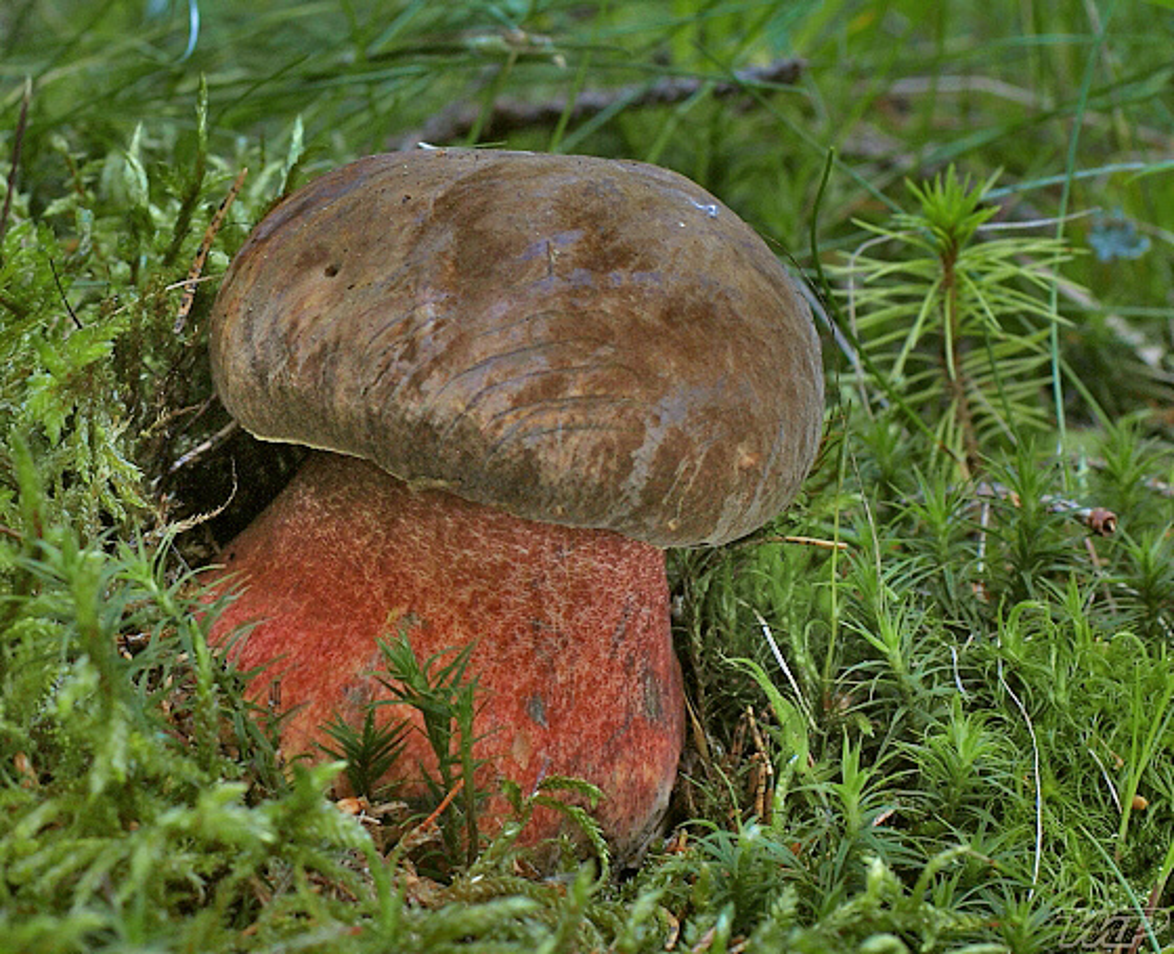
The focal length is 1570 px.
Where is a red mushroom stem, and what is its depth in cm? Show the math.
Pixel: (455, 596)
Edge pixels: (237, 537), (682, 726)
Apparent size = sqrt((682 - 237)**2 + (726 - 537)**2) = 483 px
Real size ~ 7.1 cm
Depth = focal length * real size / apparent size = 1570 * 7.1 / 483 = 23.1 cm
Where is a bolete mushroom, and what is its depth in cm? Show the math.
Pixel: (506, 445)
Edge pixels: (518, 156), (537, 829)
Apparent size = sqrt((537 - 518)**2 + (829 - 156)**2) = 673 px
Real size ~ 9.3 cm
Depth = focal length * real size / apparent size = 1570 * 9.3 / 673 = 21.7 cm
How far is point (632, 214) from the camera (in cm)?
21.8
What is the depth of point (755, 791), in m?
0.242
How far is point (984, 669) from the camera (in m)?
0.250
